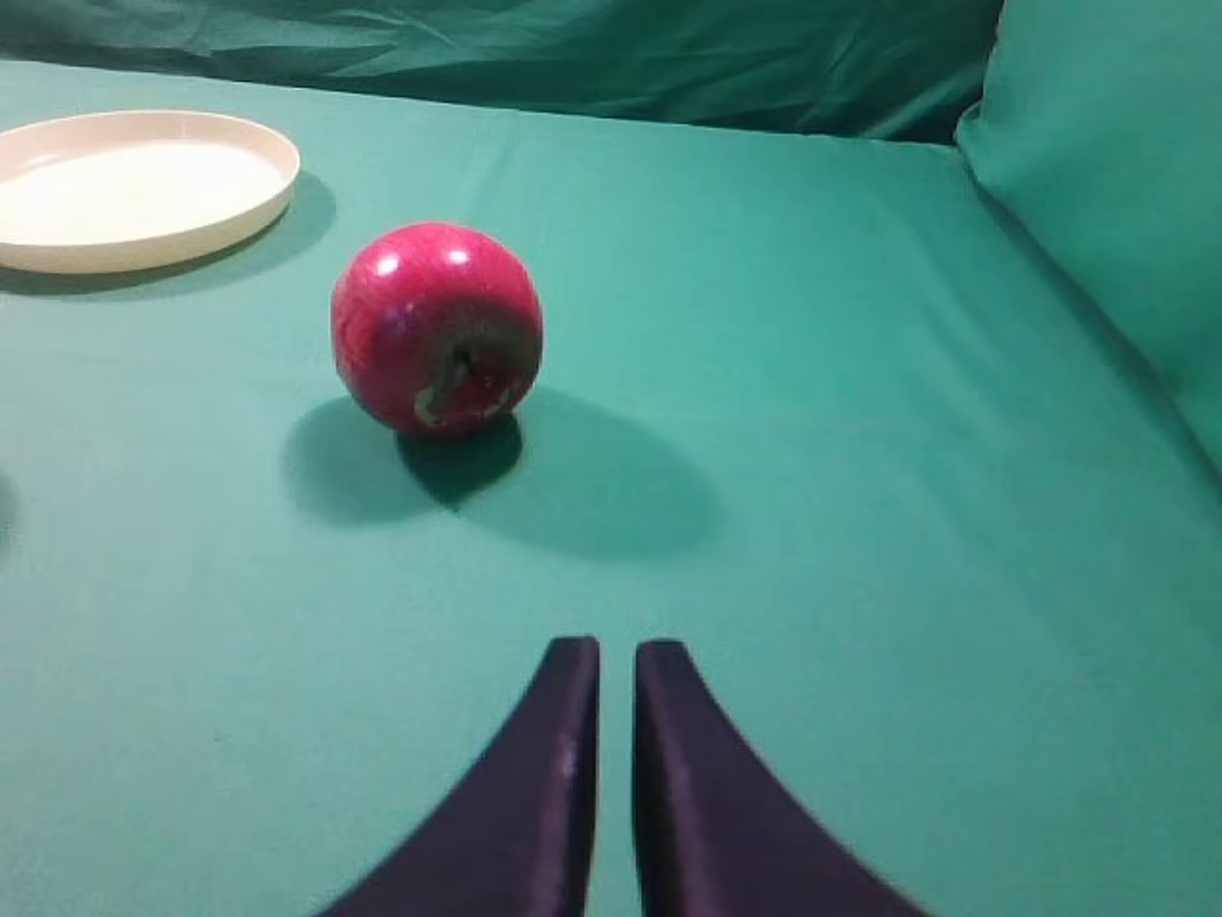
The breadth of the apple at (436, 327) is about 3.0 inches.
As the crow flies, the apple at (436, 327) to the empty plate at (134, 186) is 12.3 inches.
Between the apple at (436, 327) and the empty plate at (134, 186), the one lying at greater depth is the empty plate.
